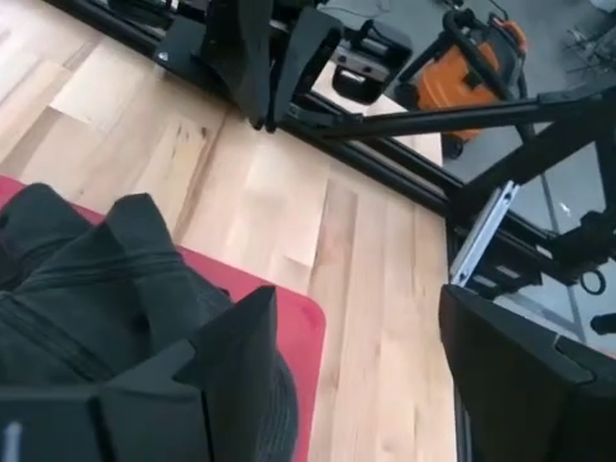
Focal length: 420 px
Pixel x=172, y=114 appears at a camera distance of 43 centimeters.
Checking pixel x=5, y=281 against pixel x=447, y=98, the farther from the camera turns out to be pixel x=447, y=98.
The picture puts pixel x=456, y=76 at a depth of 223 centimeters.
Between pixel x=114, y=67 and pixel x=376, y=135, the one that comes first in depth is pixel x=114, y=67.
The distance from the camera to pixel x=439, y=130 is 47 centimeters.
